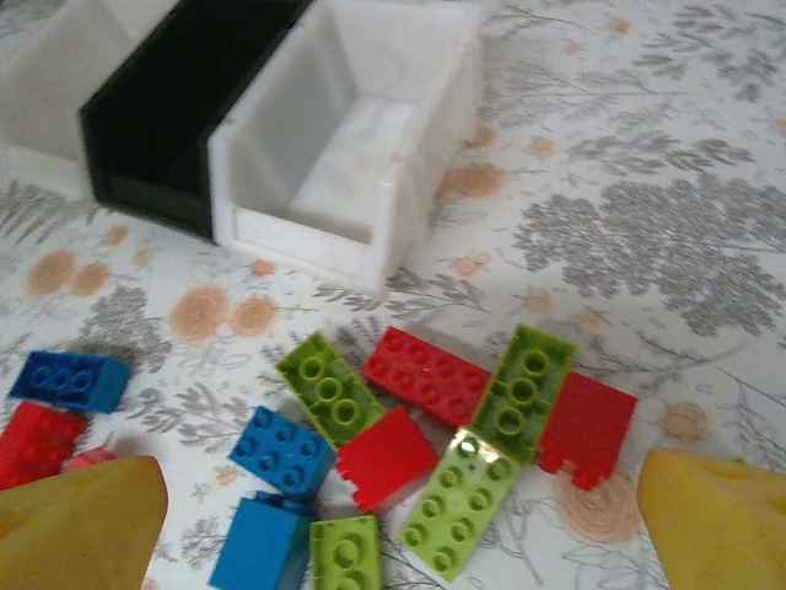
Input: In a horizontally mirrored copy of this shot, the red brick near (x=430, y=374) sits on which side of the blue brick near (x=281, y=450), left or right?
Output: left
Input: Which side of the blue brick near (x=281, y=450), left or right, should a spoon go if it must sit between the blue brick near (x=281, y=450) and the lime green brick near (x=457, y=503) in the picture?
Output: right
